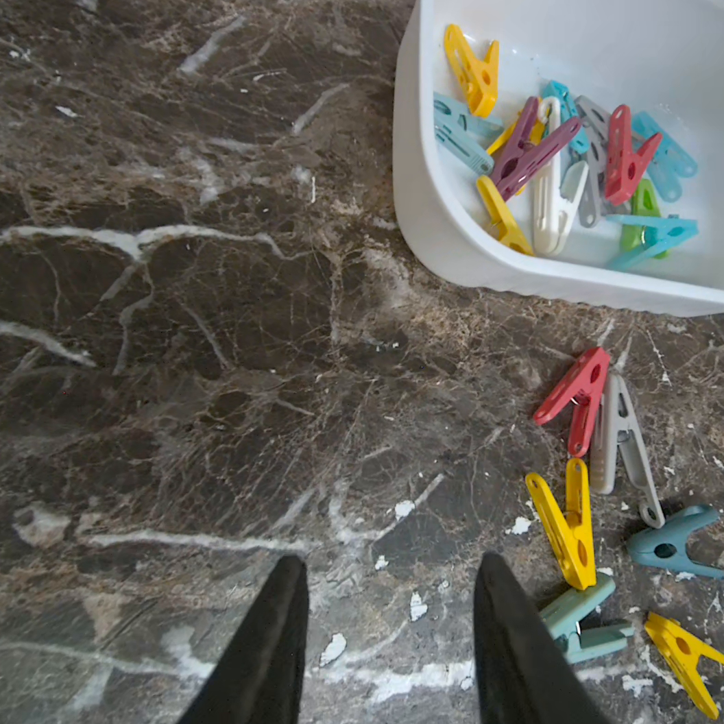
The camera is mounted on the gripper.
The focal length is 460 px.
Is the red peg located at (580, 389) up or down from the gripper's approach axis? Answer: down
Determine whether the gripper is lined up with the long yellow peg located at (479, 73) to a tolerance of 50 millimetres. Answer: no
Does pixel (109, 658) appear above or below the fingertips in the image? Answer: below
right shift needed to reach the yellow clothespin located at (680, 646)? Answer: yes
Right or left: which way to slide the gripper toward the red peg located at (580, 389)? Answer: right
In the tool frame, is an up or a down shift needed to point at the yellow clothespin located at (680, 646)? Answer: down
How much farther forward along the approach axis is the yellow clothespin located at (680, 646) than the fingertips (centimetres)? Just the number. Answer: 8.0
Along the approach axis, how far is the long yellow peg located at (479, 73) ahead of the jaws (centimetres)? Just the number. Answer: 20.4
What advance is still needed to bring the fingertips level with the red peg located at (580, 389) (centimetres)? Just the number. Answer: 13.7
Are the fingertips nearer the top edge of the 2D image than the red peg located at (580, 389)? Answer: no
